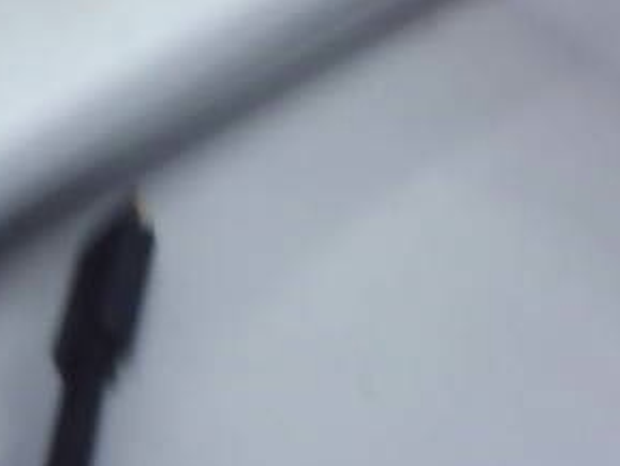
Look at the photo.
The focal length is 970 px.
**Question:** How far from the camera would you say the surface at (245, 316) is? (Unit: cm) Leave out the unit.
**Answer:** 20.9

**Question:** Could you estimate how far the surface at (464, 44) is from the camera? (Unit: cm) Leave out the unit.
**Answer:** 27.5

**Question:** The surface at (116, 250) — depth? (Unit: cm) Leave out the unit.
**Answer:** 19.9

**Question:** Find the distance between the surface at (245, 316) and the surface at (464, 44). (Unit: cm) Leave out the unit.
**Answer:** 11.2

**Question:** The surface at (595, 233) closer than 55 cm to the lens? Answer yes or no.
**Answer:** Yes

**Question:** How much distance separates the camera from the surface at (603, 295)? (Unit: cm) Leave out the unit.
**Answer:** 23.1

